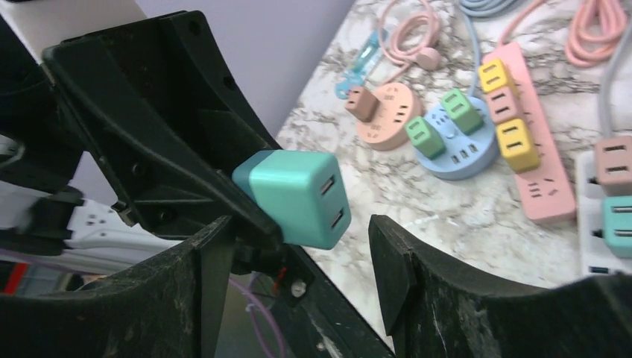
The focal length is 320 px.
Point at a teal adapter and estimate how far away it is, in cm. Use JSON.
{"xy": [288, 179], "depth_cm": 12.9}
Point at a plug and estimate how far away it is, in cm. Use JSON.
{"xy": [612, 148], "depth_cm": 25.8}
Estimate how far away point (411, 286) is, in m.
0.088
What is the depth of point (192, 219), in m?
0.168
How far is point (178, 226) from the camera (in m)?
0.173
